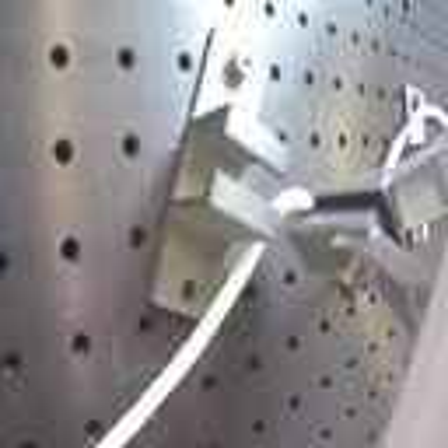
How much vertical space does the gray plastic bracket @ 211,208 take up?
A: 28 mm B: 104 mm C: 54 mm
A
